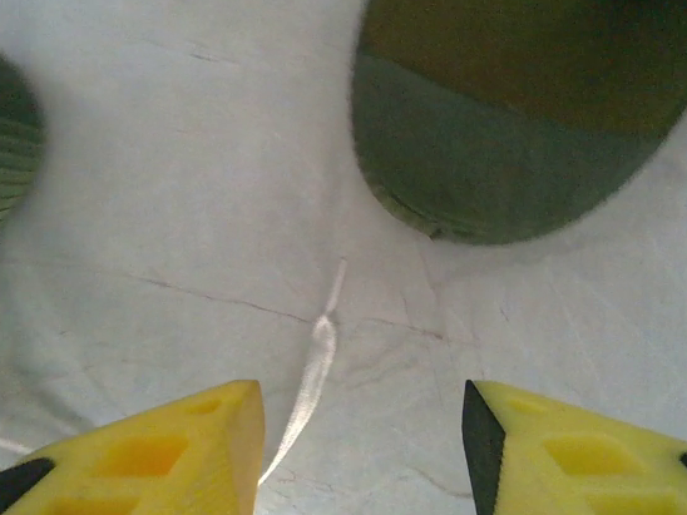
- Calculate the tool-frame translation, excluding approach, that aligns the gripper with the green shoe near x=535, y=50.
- Right by 4.6 cm / up by 5.5 cm.
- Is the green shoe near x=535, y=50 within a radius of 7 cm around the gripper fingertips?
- No.
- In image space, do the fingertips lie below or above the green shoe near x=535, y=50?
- Below.
